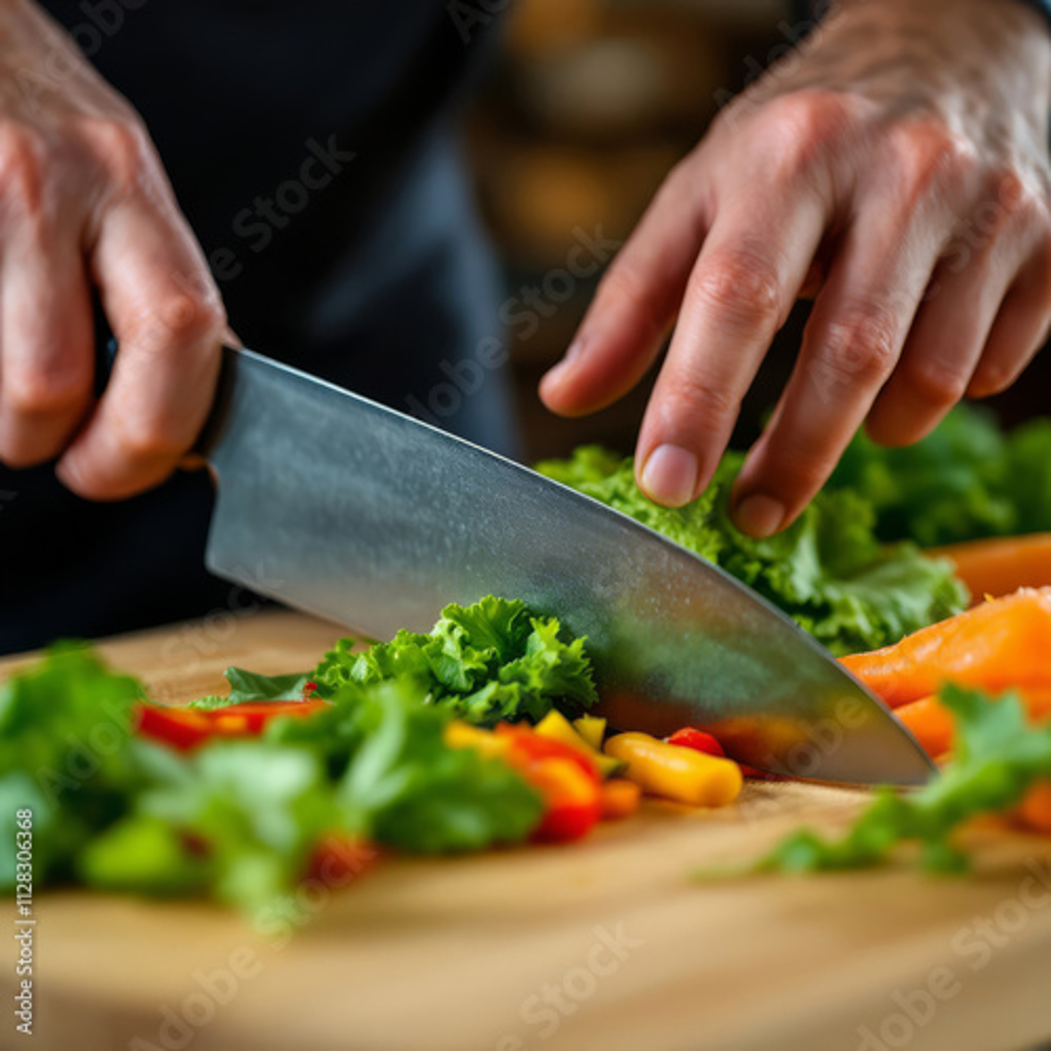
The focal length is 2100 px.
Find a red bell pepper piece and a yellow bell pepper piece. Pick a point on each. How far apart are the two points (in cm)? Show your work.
Red bell pepper piece: at (555, 782), depth ≈ 44.3 cm
Yellow bell pepper piece: at (677, 770), depth ≈ 46.7 cm
Difference across the image ≈ 2.7 cm
Depth difference = 46.7 − 44.3 = 2.4 cm
Distance = √(difference across the image² + depth difference²) = √(2.7² + 2.4²) = 3.6 cm
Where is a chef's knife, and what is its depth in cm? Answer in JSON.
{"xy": [534, 545], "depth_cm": 51.6}
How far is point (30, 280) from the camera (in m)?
0.550
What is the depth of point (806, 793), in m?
0.475
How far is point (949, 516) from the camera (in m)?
0.701
